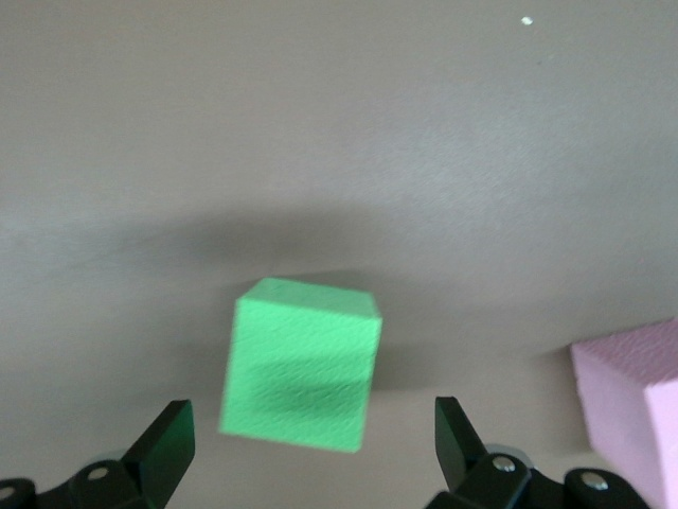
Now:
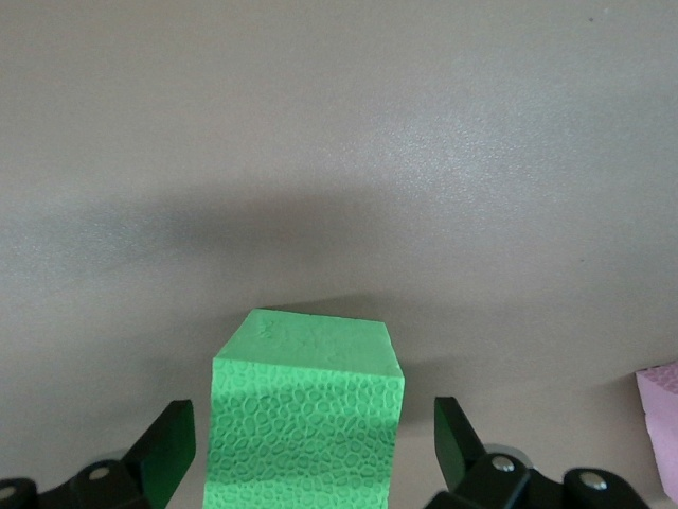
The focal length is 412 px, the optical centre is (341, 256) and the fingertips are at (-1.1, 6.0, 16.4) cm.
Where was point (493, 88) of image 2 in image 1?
[463, 111]
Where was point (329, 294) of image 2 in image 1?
[327, 269]
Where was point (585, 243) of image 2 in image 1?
[533, 236]
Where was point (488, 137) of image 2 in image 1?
[458, 149]
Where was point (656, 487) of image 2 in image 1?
[583, 442]
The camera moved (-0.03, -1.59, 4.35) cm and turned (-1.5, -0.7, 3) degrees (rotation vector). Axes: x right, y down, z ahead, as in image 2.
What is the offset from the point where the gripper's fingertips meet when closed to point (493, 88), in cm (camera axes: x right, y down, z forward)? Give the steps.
In image 1: (463, 111)
Lens distortion: small
Without the rotation = (463, 111) rotated by (1.5, 0.7, -3) degrees = (462, 92)
Shift in x = 462 − 493 = -31 px
Pixels from centre = 462 − 341 = 121 px
Depth = (focal length × move right − pixels from centre × move ahead) / shift = (412 × (-0.03) − 121 × 4.35) / (-31) = (-12.36 − 526.35) / (-31) = -538.71 / (-31) = 17.4 cm
Right of the camera = (x − centre x) × depth / focal length = (493 − 341) × 17.4 / 412 = 6.4 cm
Down from the camera = (y − centre y) × depth / focal length = (88 − 256) × 17.4 / 412 = -7.1 cm
Offset = (right, down, depth) − fingertips = (6.4, -7.1, 17.4) − (-1.1, 6.0, 16.4) = (7.5, -13.1, 1.0) cm
Between the fingers? no
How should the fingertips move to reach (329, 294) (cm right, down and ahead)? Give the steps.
In image 1: (327, 269)
Lens distortion: small
Without the rotation = (327, 269) rotated by (1.5, 0.7, -3) degrees = (332, 259)
Shift in y = 259 − 294 = -35 px
Pixels from centre = 259 − 256 = 3 px
Depth = (focal length × move down − pixels from centre × move ahead) / shift = (412 × (-1.59) − 3 × 4.35) / (-35) = (-655.08 − 13.05) / (-35) = -668.13 / (-35) = 19.1 cm
Right of the camera = (x − centre x) × depth / focal length = (329 − 341) × 19.1 / 412 = -0.6 cm
Down from the camera = (y − centre y) × depth / focal length = (294 − 256) × 19.1 / 412 = 1.8 cm
Offset = (right, down, depth) − fingertips = (-0.6, 1.8, 19.1) − (-1.1, 6.0, 16.4) = (0.5, -4.2, 2.7) cm
Between the fingers? no
